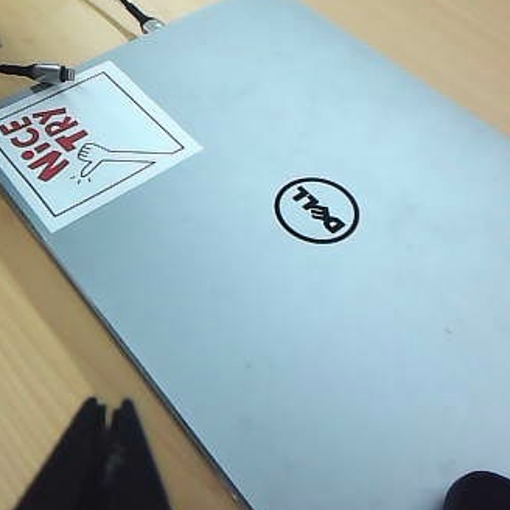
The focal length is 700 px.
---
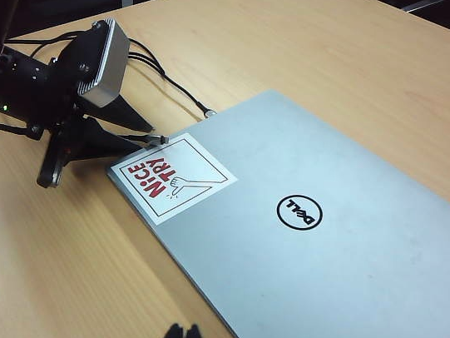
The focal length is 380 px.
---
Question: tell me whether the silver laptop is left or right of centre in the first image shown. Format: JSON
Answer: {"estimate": "right"}

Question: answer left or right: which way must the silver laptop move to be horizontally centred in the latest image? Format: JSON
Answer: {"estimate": "left"}

